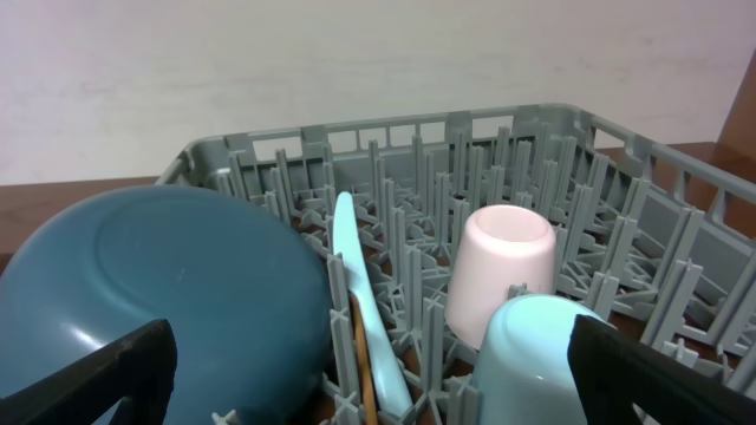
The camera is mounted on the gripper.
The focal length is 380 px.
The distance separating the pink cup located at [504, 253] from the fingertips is 15.8 centimetres.
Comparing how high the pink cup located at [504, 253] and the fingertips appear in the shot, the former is higher.
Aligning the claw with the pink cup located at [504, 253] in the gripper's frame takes 7.8 centimetres right and 4.8 centimetres down.
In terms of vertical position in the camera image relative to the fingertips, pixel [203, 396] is further down.
